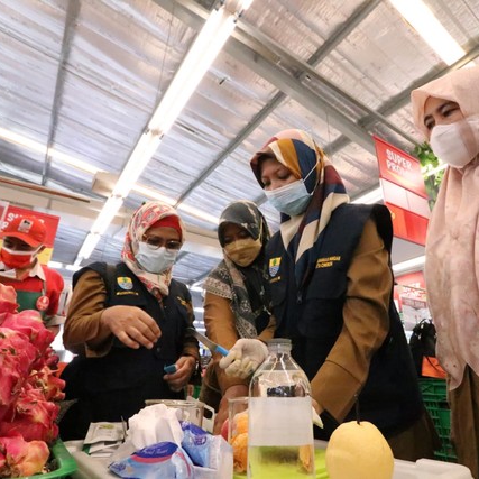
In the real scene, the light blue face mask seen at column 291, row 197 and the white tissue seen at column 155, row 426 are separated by 72.0 cm, point to point.
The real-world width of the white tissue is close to 8.4 cm.
